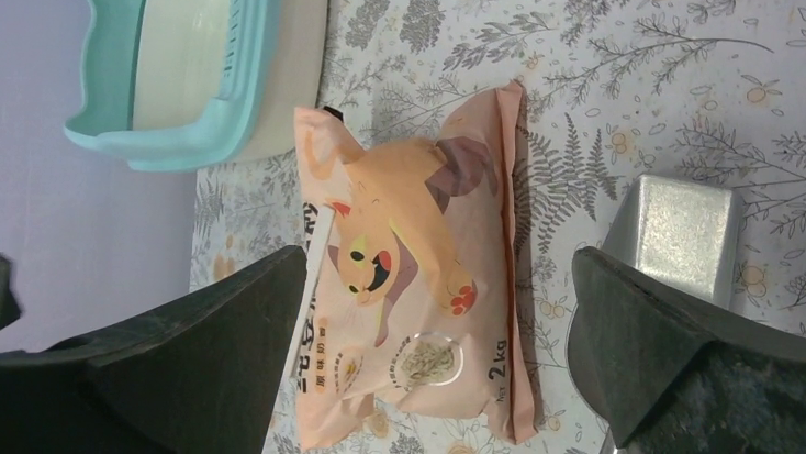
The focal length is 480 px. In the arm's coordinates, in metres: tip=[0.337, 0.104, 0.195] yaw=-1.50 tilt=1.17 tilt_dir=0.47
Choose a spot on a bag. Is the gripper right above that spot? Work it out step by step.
Bag: at (409, 343)
Spot straight below the gripper: (657, 256)
Error right in the image ≈ -0.129 m
Error up in the image ≈ -0.054 m
Image right, in the arm's axes = (cos(yaw), sin(yaw)) = (cos(-1.50), sin(-1.50)) = (0.071, -0.997)
Image up, in the arm's axes = (-sin(yaw), cos(yaw)) = (0.997, 0.071)
Move = error right · image right + error up · image up = -0.129 · (0.071, -0.997) + (-0.054) · (0.997, 0.071) = (-0.063, 0.125) m
New position = tip + move = (0.337, 0.104) + (-0.063, 0.125) = (0.274, 0.229) m
Length of the move = √((-0.063)² + 0.125²) = 0.140 m
Lined up (within 0.02 m)? 0.140 ≥ 0.02, so no
